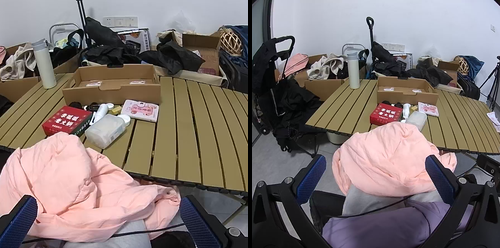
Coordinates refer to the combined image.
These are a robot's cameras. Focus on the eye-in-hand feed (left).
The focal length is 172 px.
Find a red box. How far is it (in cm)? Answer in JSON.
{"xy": [67, 122], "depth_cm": 45.8}
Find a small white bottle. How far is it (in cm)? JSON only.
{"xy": [101, 110], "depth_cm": 49.1}
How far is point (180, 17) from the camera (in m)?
0.83
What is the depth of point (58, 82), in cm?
74.3
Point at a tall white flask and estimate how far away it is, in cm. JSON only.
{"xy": [43, 64], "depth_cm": 62.1}
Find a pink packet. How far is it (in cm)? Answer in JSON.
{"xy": [140, 110], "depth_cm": 48.4}
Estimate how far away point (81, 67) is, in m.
0.67
